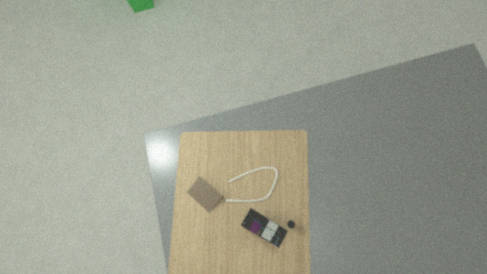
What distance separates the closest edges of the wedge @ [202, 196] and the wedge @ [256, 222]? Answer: 102 millimeters
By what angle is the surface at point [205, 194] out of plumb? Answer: 76°
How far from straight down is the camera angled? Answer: 21°
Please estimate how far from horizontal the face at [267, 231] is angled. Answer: 36°
